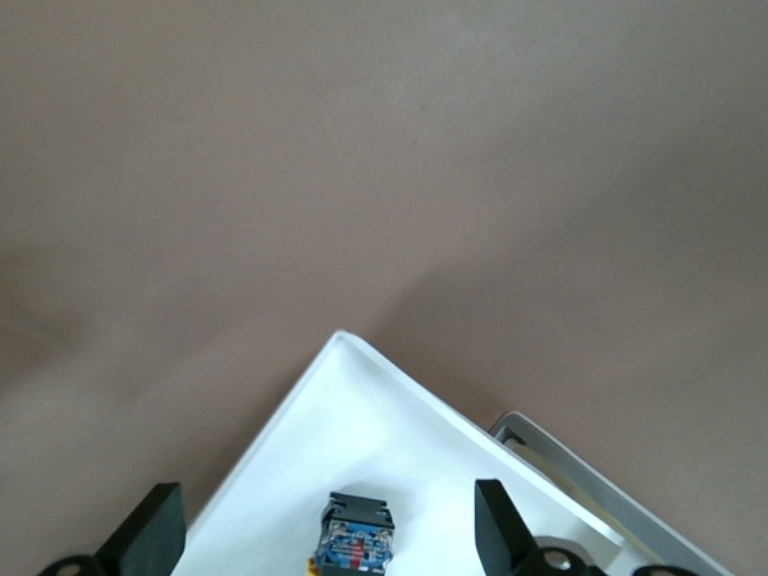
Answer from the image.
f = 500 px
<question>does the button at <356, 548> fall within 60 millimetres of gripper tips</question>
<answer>Nope.</answer>
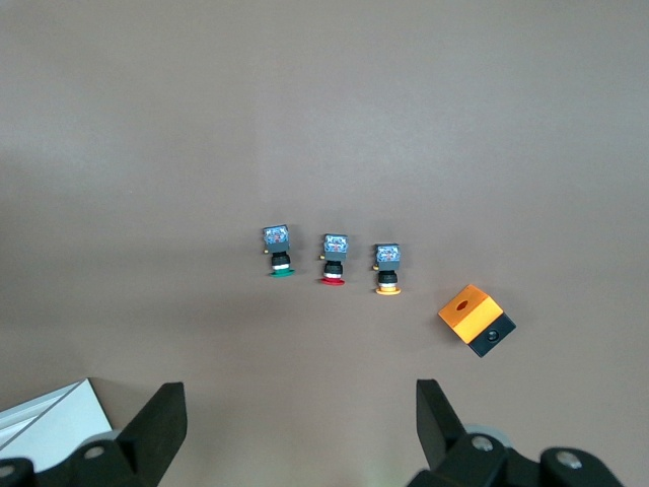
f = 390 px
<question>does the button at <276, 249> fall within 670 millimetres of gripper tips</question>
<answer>Yep.</answer>
